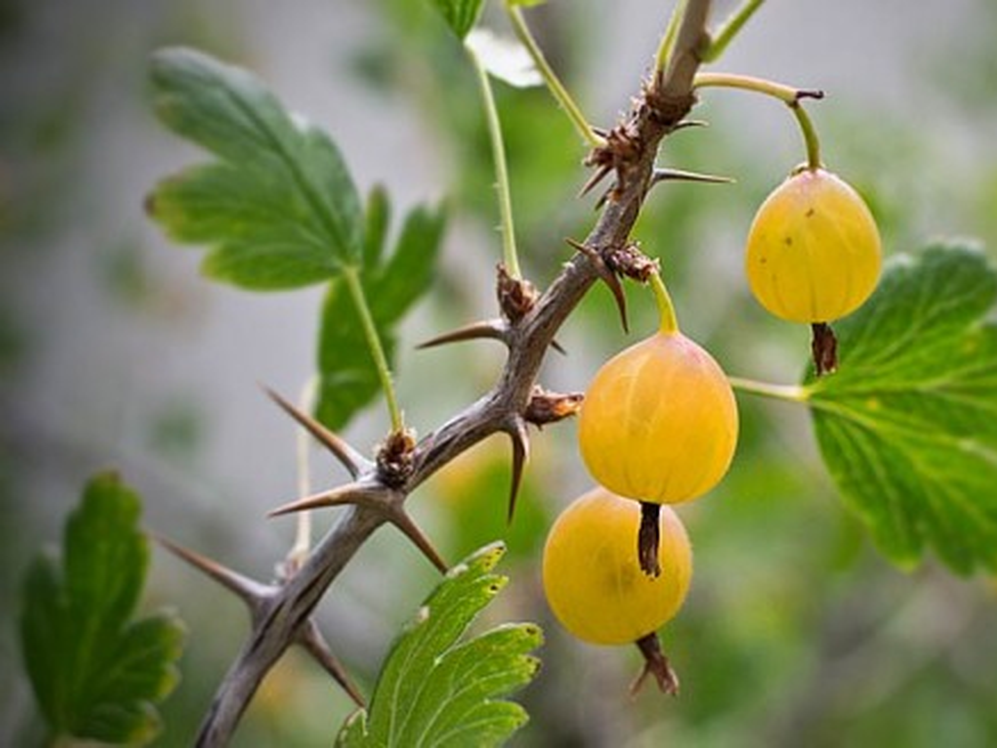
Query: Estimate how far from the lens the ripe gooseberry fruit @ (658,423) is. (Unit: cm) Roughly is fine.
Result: Depth: 13 centimeters.
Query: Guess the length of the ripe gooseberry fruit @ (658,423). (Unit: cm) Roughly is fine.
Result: It comes to about 2 centimeters.
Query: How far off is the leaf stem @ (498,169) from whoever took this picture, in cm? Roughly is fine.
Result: 15 centimeters.
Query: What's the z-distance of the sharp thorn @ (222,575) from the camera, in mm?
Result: 153 millimeters or so.
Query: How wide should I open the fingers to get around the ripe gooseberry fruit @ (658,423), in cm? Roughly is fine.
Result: I'd say 1 centimeter.
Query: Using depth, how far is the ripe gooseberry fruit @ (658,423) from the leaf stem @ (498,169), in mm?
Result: approx 32 millimeters
